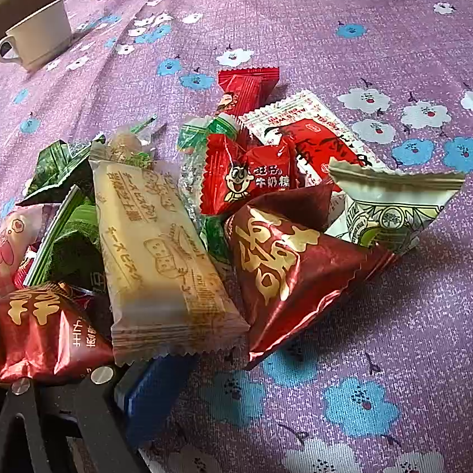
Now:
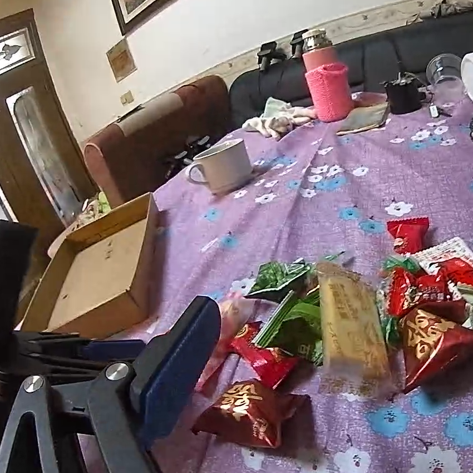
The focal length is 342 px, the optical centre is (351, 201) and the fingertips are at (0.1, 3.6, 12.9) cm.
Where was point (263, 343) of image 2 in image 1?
[38, 280]
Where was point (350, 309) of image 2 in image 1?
[143, 207]
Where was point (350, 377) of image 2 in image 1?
[165, 320]
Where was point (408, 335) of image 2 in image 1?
[241, 251]
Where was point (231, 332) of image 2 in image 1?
[15, 262]
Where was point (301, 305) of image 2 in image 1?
[81, 209]
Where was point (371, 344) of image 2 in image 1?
[187, 257]
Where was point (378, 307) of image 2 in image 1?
[186, 205]
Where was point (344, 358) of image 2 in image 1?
[146, 287]
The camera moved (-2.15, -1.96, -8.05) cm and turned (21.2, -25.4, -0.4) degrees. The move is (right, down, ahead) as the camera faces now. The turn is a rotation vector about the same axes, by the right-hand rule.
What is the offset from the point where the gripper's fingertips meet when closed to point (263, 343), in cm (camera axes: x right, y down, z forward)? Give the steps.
Match in image 1: (38, 280)
Lens distortion: too large to triangulate
Depth ≈ 19.7 cm
Right of the camera ≈ -5.6 cm
Down from the camera ≈ 8.9 cm
Offset = (right, down, depth) - fingertips = (-5.6, 8.9, 19.7) - (0.1, 3.6, 12.9) = (-5.7, 5.3, 6.8) cm
If I closed now, would that point be between the fingertips? no
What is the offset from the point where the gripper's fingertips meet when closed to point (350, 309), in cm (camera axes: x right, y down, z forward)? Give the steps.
Match in image 1: (143, 207)
Lens distortion: too large to triangulate
Depth ≈ 19.9 cm
Right of the camera ≈ -0.1 cm
Down from the camera ≈ 6.5 cm
Offset = (right, down, depth) - fingertips = (-0.1, 6.5, 19.9) - (0.1, 3.6, 12.9) = (-0.2, 2.9, 7.0) cm
If I closed now, would that point be between the fingertips? no
